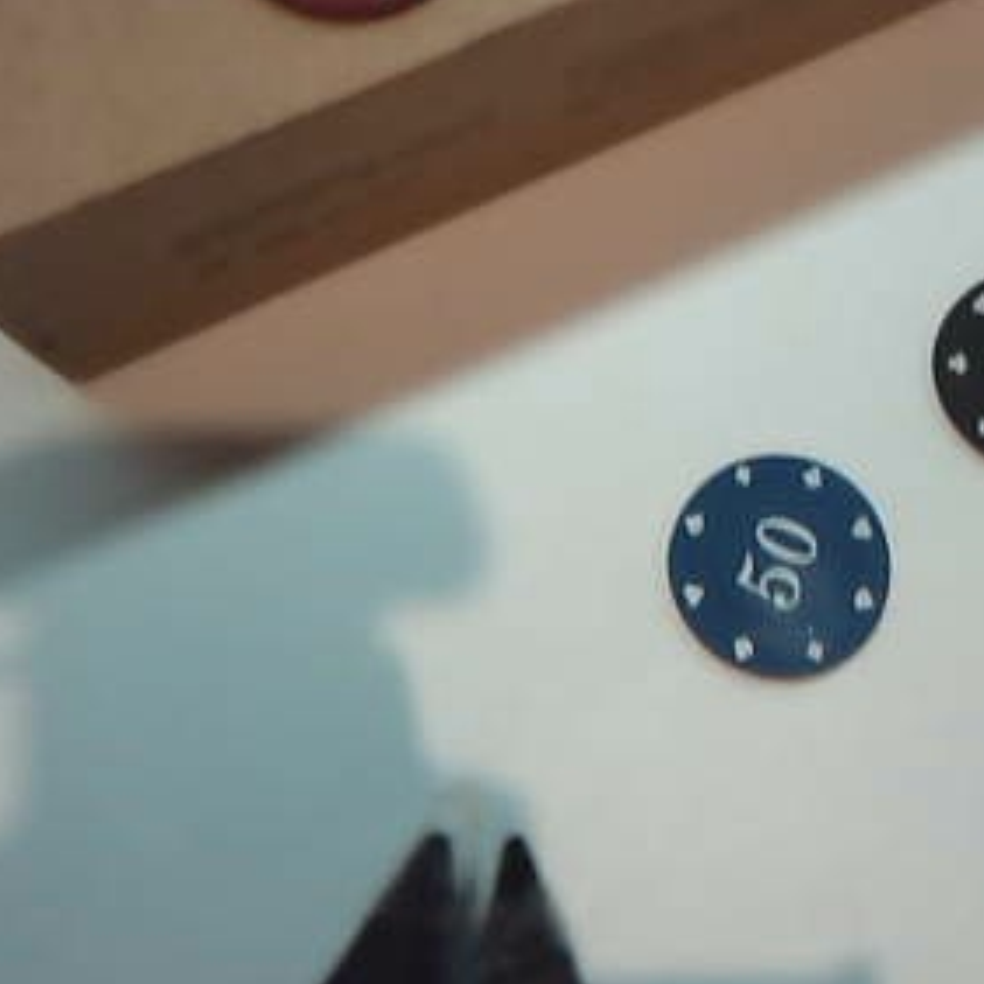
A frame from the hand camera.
To grasp the chip seen at [775, 558], the gripper must open about 1.5in.
In camera coordinates, the chip seen at [775, 558] has a depth of 10.9in.
